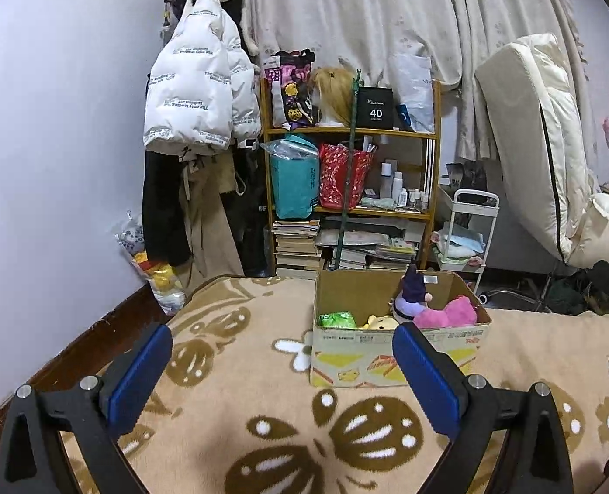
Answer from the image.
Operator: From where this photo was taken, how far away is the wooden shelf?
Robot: ~1.034 m
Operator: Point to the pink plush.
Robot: (446, 314)
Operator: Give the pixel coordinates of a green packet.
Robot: (337, 320)
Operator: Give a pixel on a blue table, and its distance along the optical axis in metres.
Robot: Not in view
